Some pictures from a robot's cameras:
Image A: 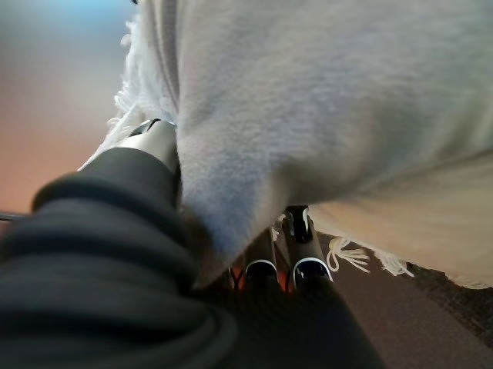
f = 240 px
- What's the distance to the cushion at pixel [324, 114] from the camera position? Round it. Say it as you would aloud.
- Seven centimetres
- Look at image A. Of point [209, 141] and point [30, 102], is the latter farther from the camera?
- Yep
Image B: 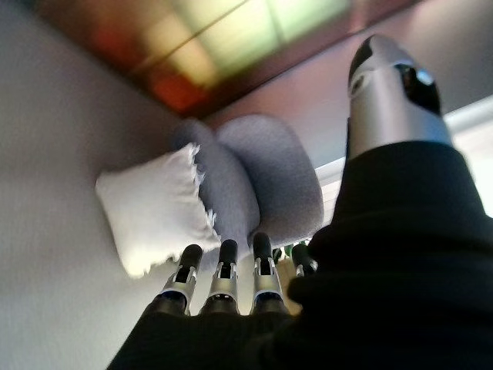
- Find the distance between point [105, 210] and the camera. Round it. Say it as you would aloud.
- Ninety-two centimetres
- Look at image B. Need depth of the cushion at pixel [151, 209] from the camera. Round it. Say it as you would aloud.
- Eighty-two centimetres
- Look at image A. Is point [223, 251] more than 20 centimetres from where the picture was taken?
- Nope
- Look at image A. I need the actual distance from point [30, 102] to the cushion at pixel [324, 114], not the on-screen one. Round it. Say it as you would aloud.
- Eighty-seven centimetres
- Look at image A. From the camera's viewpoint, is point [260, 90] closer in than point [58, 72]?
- Yep
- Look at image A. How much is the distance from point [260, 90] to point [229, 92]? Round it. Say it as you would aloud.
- One centimetre
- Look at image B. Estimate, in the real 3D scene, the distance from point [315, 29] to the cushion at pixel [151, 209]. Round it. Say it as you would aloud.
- One hundred forty-two centimetres
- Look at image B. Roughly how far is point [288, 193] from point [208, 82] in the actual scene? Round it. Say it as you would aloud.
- Ninety-one centimetres
